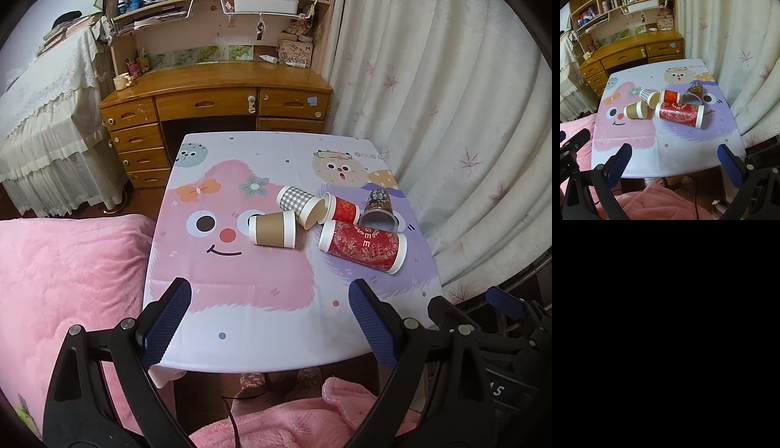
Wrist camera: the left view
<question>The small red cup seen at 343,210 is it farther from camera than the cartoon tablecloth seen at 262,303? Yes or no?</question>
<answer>yes</answer>
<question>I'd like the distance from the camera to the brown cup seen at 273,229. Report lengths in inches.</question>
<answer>20.9 inches</answer>
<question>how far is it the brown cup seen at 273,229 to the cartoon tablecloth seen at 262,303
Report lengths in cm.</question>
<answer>19.0 centimetres</answer>
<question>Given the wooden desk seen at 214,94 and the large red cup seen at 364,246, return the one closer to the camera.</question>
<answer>the large red cup</answer>
